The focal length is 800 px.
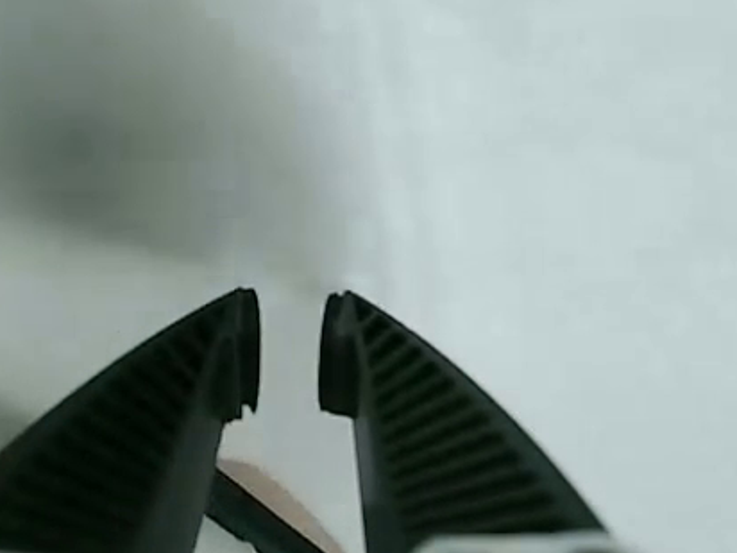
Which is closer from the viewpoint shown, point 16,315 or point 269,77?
point 269,77

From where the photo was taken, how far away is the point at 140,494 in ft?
0.293

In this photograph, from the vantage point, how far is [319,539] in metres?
0.178

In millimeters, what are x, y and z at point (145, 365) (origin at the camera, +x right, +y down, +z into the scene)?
(-30, 12, 107)

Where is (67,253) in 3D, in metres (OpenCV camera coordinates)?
(-0.050, -0.004, 0.131)

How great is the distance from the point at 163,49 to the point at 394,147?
0.035 metres

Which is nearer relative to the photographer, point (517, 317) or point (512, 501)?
point (512, 501)

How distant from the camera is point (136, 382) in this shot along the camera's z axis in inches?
4.11

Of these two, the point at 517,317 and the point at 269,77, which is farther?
the point at 517,317

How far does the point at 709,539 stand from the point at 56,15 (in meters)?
0.153

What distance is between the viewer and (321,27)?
0.346 ft

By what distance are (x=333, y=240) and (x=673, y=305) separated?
0.179 ft

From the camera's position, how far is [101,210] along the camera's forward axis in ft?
0.411

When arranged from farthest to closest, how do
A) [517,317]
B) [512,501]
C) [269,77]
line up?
[517,317] → [269,77] → [512,501]

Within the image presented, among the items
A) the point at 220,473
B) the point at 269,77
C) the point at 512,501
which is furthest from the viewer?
the point at 220,473

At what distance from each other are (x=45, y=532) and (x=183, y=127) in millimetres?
58

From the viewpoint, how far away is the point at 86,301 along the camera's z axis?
0.137 m

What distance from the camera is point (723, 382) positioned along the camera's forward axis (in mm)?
142

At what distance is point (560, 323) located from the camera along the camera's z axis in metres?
0.135

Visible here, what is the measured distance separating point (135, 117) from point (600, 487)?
0.360 ft

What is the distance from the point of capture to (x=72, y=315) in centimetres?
13.9

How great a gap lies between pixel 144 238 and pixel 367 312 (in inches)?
1.52

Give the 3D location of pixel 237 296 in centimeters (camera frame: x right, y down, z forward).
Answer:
(-1.9, 0.3, 11.8)
